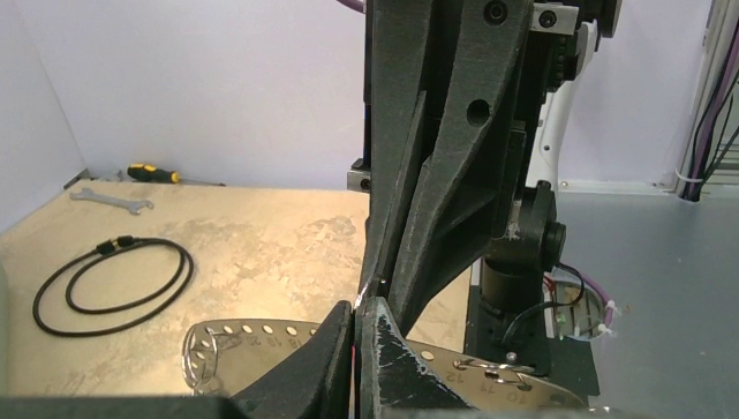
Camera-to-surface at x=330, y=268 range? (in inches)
24.6
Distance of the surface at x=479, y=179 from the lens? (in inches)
7.3
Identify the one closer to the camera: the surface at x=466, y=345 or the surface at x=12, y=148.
surface at x=466, y=345
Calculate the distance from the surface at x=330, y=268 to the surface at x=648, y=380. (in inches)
14.5
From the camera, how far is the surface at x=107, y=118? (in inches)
35.0
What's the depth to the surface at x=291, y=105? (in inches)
31.0
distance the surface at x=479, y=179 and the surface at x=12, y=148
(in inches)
34.6
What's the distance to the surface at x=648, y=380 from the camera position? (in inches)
17.1
